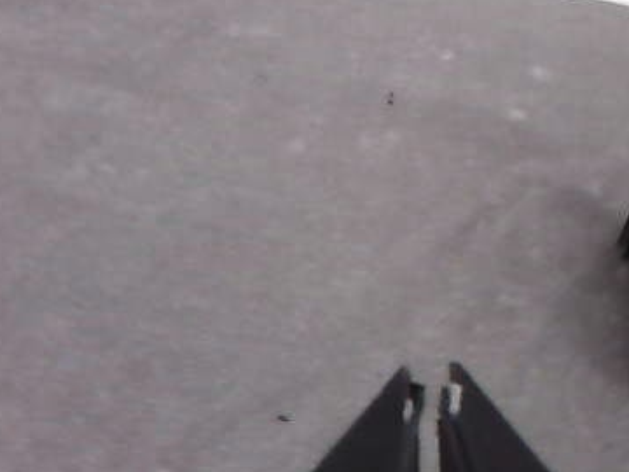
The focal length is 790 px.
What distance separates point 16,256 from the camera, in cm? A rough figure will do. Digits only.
32
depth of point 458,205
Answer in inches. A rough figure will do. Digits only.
15
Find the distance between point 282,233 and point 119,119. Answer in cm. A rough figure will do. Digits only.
12
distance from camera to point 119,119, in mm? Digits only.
409
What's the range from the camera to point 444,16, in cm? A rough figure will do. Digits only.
59
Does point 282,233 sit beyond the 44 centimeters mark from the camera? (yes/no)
No
